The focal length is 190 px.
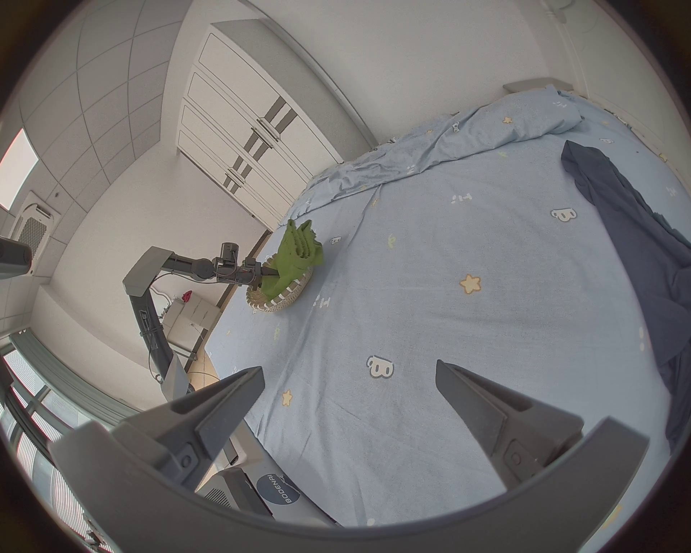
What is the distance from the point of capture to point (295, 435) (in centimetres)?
28.6

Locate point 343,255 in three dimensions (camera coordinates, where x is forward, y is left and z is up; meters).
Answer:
(0.540, 0.004, 0.063)

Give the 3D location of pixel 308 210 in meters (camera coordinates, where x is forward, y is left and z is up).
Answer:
(1.022, 0.209, 0.384)

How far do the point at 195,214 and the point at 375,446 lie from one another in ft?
11.887

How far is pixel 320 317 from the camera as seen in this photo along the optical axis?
444 millimetres

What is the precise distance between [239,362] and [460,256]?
0.720 m

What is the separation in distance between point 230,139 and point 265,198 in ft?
2.423

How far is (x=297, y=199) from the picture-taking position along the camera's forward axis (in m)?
1.259

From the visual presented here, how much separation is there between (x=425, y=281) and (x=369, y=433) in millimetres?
272

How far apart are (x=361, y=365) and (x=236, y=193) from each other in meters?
2.461

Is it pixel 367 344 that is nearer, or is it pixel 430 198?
pixel 367 344

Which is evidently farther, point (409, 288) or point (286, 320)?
point (286, 320)

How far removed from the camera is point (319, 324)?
16.99 inches

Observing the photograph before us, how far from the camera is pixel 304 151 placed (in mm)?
1246

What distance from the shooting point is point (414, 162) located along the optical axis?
1.853 feet

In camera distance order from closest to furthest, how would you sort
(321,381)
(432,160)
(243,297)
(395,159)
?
(321,381), (432,160), (395,159), (243,297)

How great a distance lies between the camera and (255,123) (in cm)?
110.9

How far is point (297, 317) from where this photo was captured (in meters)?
0.504

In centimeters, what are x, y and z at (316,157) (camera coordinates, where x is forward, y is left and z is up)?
(127.1, 21.9, 91.7)

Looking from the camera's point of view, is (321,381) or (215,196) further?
(215,196)

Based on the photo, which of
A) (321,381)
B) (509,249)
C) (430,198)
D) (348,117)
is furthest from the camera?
(348,117)

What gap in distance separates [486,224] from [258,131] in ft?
5.507

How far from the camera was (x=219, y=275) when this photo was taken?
464 millimetres
